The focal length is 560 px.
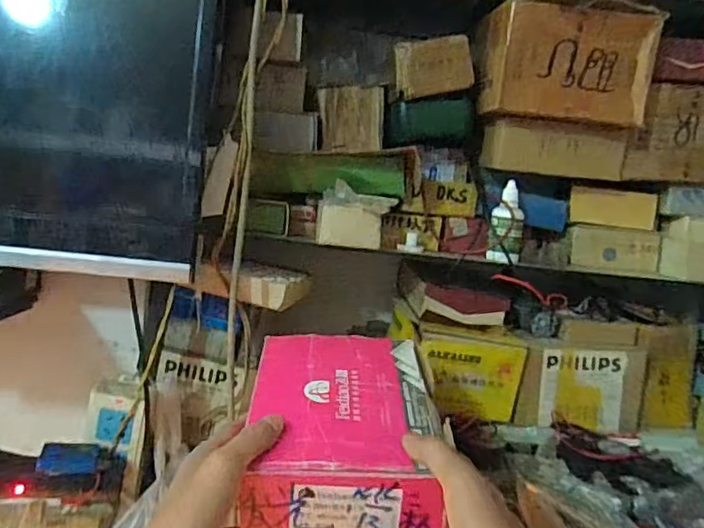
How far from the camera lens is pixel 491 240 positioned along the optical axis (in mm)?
654

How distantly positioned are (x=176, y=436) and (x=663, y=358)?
23.11 inches

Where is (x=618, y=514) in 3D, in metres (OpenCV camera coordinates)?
(0.263, 0.247, 0.588)

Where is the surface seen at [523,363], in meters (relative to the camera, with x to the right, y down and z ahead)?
(0.198, 0.115, 0.675)

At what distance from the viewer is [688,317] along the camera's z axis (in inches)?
30.13

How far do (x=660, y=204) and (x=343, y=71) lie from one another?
1.371 ft

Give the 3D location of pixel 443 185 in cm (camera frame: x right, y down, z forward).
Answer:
(11.0, -9.6, 68.7)

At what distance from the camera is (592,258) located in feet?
2.26

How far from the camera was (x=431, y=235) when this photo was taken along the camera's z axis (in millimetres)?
681

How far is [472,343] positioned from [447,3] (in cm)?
40.0

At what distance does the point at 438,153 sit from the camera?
72.3 cm

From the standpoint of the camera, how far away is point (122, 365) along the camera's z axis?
0.61m

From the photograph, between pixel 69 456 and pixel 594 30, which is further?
pixel 594 30

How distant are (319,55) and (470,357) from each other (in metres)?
0.40

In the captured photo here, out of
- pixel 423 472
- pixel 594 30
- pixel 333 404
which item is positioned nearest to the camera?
pixel 423 472

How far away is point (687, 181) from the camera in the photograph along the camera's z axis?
68.1cm

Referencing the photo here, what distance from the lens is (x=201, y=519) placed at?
350mm

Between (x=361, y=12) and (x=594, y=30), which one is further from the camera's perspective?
(x=361, y=12)

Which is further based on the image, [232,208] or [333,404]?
[232,208]

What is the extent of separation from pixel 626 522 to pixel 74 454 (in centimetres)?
54.1

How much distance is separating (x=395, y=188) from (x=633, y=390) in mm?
379

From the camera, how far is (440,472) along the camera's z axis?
39.1 cm

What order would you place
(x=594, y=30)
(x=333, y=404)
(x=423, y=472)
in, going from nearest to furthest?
1. (x=423, y=472)
2. (x=333, y=404)
3. (x=594, y=30)
